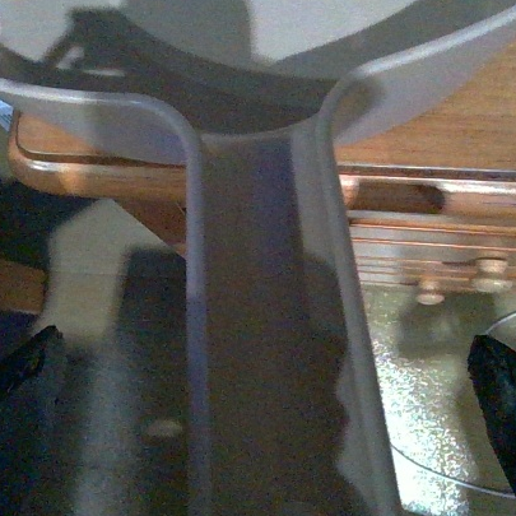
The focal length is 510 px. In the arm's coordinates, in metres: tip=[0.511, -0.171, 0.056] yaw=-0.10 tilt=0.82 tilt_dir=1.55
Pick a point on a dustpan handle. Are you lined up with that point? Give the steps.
Dustpan handle: at (261, 249)
Going straight down, the gripper lands at: (265, 349)
Gap right in the picture ≈ -0.001 m
Gap up in the picture ≈ 0.019 m
Picture right, in the arm's axes = (cos(yaw), sin(yaw)) = (cos(-0.10), sin(-0.10)) = (0.995, -0.100)
Picture up, in the arm's axes = (-sin(yaw), cos(yaw)) = (0.100, 0.995)
Move = gap right × picture right + gap up × picture up = -0.001 × (0.995, -0.100) + 0.019 × (0.100, 0.995) = (0.001, 0.019) m
Goal = tip + move = (0.511, -0.171) + (0.001, 0.019) = (0.512, -0.152) m
Length of the move = √(0.001² + 0.019²) = 0.019 m
Lined up (within 0.02 m)? 0.019 < 0.02, so yes
